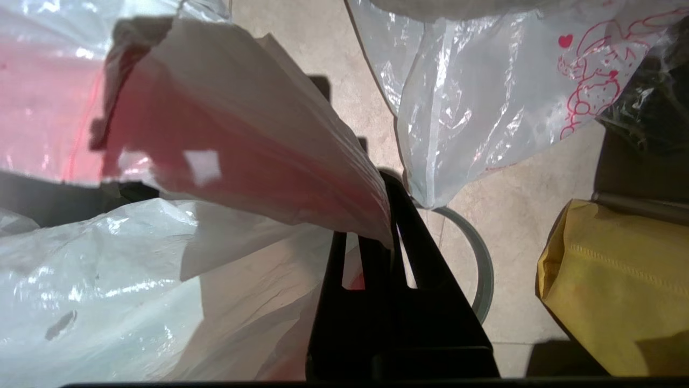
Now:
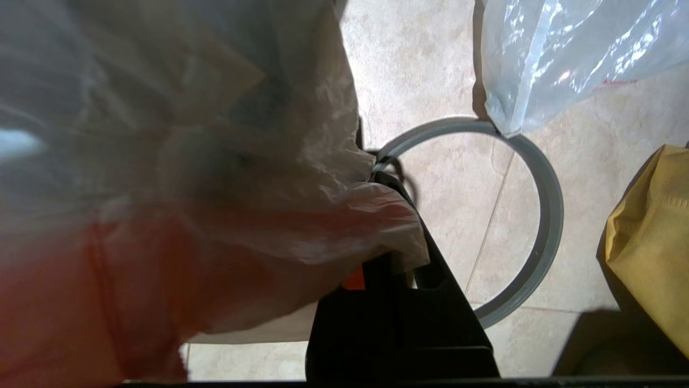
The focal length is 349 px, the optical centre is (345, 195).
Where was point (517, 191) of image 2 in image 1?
[453, 247]
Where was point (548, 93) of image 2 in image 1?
[446, 180]
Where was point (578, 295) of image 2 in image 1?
[527, 328]
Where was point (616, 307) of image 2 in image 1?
[565, 337]
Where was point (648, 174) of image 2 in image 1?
[562, 224]
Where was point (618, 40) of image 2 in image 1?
[485, 142]
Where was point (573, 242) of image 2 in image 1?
[511, 284]
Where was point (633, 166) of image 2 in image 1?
[549, 218]
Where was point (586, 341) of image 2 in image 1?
[544, 370]
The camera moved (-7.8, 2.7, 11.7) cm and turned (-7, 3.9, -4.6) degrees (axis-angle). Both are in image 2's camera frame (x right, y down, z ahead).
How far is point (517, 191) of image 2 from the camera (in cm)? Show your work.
Same point in image 1: (453, 247)
Lens distortion: small
With the camera's turn undone = (453, 247) rotated by (7, -3.9, 4.6) degrees = (424, 211)
Disparity in x = 424 - 517 = -93 px
Pixels from centre = 424 - 345 = 79 px
Depth = (focal length × move right - pixels from centre × move ahead) / disparity = (349 × (-7.8) - 79 × 11.7) / (-93) = (-2722.2 - 924.3) / (-93) = -3646.5 / (-93) = 39.2 cm
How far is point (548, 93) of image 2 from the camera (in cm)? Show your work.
Same point in image 1: (446, 180)
Lens distortion: small
With the camera's turn undone = (446, 180) rotated by (7, -3.9, 4.6) degrees = (424, 145)
Disparity in x = 424 - 548 = -124 px
Pixels from centre = 424 - 345 = 79 px
Depth = (focal length × move right - pixels from centre × move ahead) / disparity = (349 × (-7.8) - 79 × 11.7) / (-124) = (-2722.2 - 924.3) / (-124) = -3646.5 / (-124) = 29.4 cm
